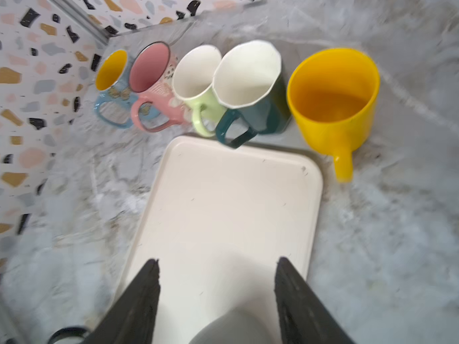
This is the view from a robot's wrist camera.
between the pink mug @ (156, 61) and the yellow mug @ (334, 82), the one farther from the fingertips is the pink mug.
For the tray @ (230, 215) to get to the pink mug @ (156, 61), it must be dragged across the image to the left.
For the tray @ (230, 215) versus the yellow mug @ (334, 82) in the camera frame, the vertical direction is down.
